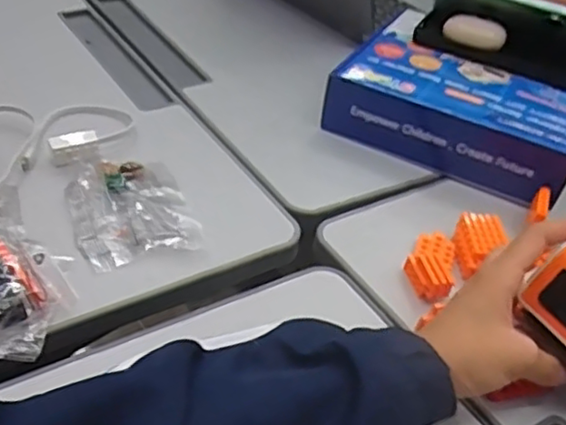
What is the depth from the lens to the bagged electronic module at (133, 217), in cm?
50.3
